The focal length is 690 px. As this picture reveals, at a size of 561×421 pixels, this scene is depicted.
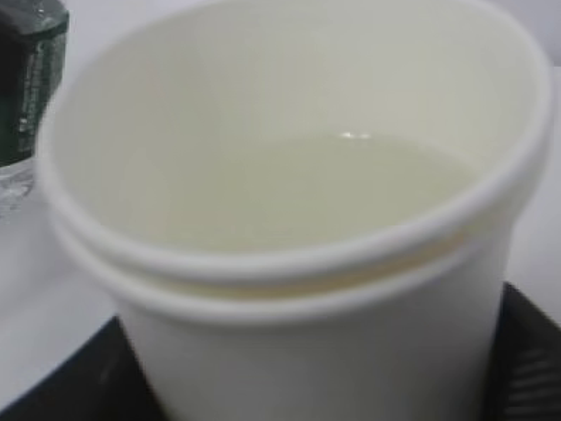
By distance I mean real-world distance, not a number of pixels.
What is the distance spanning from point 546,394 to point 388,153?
0.063 m

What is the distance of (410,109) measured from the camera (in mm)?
132

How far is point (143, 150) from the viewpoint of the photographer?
0.406 ft

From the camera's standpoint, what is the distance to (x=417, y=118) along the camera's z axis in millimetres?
132

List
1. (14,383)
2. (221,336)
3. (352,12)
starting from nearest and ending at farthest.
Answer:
(221,336), (352,12), (14,383)

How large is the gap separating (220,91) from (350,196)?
0.033 m

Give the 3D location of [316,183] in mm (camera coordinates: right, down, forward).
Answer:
(7, -5, 141)

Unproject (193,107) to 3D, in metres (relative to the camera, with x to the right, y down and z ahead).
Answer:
(-0.016, -0.019, 0.131)

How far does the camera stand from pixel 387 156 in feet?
0.450

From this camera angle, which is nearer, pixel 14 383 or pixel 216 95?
pixel 216 95

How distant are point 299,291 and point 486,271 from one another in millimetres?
28

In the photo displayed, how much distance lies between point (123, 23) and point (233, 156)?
1.602 ft

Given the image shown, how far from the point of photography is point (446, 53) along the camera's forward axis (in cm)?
12.0

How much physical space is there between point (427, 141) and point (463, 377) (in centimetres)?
4.9

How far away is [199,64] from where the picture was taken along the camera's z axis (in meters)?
0.129

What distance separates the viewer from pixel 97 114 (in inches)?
4.46

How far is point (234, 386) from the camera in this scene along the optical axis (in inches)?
3.53

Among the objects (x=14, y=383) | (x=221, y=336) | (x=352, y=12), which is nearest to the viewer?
(x=221, y=336)

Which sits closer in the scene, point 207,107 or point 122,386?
point 122,386

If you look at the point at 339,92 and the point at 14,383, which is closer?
the point at 339,92

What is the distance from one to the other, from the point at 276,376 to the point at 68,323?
0.213 meters

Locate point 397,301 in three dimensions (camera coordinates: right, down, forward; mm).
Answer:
(14, 11, 80)

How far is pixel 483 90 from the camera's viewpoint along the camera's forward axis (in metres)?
0.114
